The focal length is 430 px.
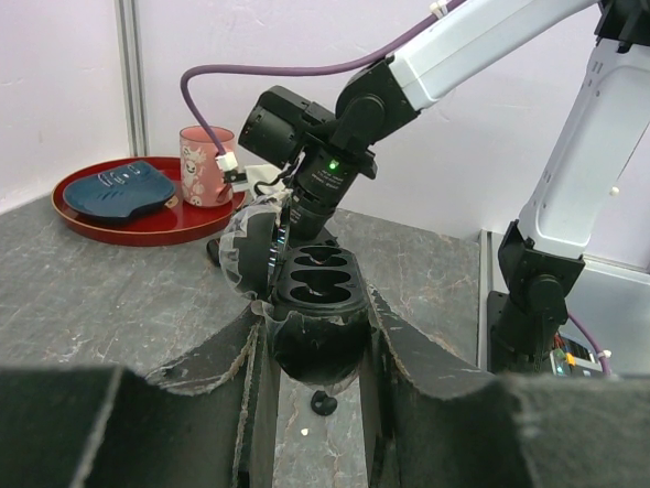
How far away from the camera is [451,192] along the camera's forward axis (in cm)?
77.2

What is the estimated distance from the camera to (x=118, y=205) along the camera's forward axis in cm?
65.3

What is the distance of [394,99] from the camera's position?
14.60 inches

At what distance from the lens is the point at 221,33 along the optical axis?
0.772m

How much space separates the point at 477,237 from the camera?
798 mm

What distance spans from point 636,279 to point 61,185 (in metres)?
0.947

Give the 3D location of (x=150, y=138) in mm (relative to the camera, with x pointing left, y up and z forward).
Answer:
(375, 227, 922)

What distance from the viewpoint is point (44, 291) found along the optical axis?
0.510 m

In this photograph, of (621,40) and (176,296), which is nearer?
(621,40)

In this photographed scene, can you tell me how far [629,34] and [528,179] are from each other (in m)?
0.419

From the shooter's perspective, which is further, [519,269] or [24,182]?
[24,182]

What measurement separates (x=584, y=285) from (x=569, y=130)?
14.61 inches

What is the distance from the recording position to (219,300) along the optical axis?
0.537 meters

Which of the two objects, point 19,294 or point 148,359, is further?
point 19,294

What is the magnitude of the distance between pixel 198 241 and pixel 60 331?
0.230m

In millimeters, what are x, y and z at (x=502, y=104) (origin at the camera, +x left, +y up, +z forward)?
(-285, 224, 683)

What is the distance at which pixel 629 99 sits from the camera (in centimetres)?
34.6

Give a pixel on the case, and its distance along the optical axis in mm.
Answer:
(316, 288), 132 mm
